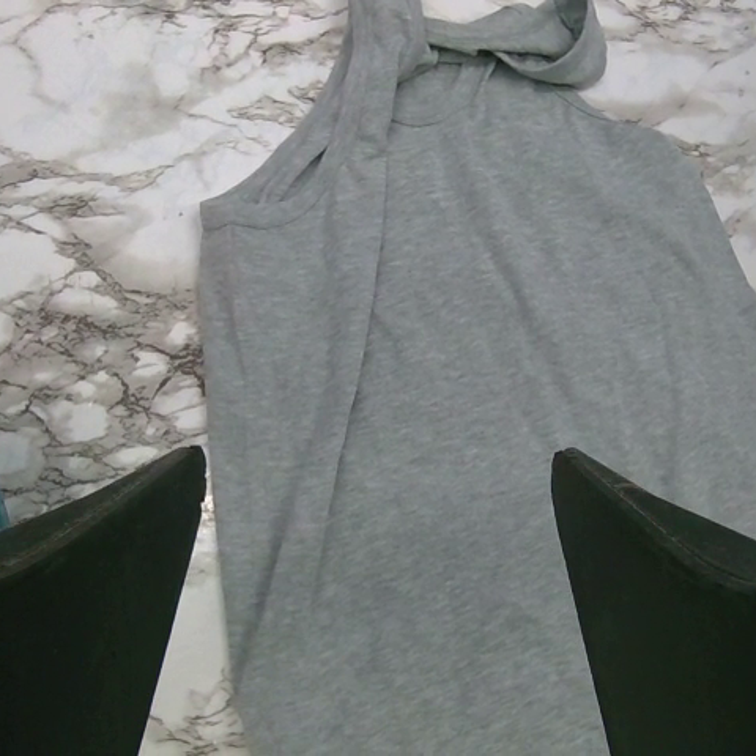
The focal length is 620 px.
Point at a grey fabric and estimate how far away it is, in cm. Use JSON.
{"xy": [473, 276], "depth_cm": 39.0}
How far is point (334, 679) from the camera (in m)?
0.32
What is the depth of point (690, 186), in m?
0.44
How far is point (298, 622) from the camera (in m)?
0.33
